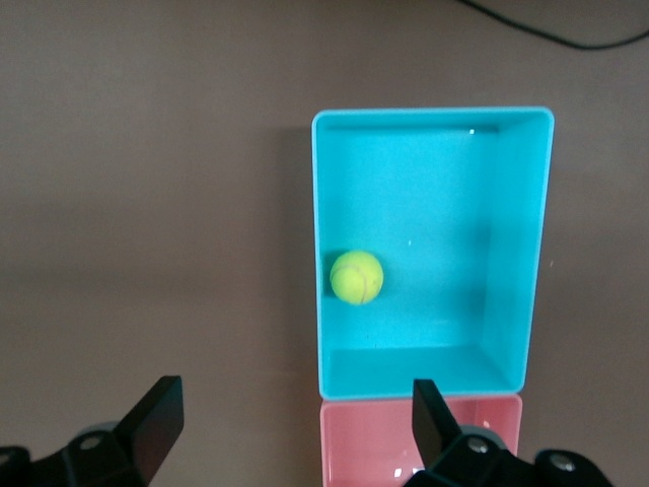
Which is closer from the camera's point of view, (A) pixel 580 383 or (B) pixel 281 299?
(B) pixel 281 299

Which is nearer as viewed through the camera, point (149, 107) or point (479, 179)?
point (149, 107)

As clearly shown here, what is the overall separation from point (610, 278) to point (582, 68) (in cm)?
27.4

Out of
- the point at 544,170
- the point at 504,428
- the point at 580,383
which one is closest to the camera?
the point at 544,170

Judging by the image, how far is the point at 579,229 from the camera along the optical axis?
1.665ft

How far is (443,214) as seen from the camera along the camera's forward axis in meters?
0.50

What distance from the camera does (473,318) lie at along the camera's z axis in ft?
1.75

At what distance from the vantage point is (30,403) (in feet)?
1.75

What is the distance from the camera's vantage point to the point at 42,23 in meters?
0.43

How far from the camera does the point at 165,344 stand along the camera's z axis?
0.52 m

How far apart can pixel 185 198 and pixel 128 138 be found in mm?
94

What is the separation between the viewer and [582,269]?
0.52 meters

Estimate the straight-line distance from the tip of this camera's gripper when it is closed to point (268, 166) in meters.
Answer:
0.35

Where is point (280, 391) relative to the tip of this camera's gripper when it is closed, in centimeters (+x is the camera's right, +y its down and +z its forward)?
(-5.4, 14.2, 37.7)

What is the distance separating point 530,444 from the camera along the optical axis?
1.898 feet

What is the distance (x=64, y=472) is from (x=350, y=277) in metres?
0.37

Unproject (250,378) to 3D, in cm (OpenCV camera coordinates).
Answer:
(-10.4, 18.3, 53.6)

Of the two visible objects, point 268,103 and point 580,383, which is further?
point 580,383

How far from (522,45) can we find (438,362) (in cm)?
39.7

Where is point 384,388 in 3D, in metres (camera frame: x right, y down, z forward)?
(0.067, 0.166, 0.454)

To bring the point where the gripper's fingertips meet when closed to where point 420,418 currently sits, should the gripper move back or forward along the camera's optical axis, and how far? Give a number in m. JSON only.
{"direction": "back", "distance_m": 0.028}

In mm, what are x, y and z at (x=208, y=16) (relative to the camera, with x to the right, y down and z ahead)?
(-132, -254, 432)

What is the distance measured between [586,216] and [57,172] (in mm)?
663

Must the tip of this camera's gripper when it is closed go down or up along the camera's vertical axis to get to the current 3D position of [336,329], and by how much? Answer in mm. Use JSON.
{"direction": "down", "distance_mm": 55}

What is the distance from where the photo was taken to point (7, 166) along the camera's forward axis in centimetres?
46.4

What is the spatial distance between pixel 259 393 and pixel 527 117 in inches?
18.60

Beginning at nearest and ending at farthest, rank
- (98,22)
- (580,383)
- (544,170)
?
(544,170) < (98,22) < (580,383)
